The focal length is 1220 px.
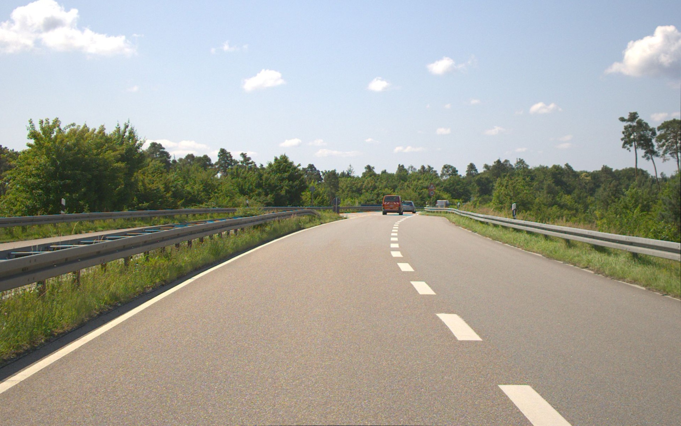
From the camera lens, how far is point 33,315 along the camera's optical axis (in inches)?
483

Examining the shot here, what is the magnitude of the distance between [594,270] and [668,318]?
10.4 metres

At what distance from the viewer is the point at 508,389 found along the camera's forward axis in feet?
32.0

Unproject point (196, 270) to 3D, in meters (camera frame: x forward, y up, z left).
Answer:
(22.72, -1.14, 2.66)

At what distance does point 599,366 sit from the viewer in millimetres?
11182

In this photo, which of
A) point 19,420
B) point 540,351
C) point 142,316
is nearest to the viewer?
point 19,420

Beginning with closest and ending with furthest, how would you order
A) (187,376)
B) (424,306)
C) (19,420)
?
(19,420) < (187,376) < (424,306)

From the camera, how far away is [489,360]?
11514 mm

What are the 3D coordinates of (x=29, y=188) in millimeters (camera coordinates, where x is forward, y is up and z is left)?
(61867, 1021, 15737)

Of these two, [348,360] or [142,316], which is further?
[142,316]

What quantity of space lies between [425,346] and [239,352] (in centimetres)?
202

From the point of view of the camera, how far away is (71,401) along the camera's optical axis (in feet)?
29.4

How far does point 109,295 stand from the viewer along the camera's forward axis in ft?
52.0

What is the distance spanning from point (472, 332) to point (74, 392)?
18.5 feet

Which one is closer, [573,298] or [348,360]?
[348,360]

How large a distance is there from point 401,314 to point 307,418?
750 cm

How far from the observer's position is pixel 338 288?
2003 centimetres

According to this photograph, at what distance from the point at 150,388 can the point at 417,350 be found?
11.2 ft

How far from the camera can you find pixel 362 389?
31.7ft

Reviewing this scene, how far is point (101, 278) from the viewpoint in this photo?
56.0 ft

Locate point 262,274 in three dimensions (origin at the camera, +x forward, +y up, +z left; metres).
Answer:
(23.68, -1.27, 1.48)

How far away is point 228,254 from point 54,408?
20.1m

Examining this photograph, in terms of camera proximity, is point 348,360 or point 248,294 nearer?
point 348,360
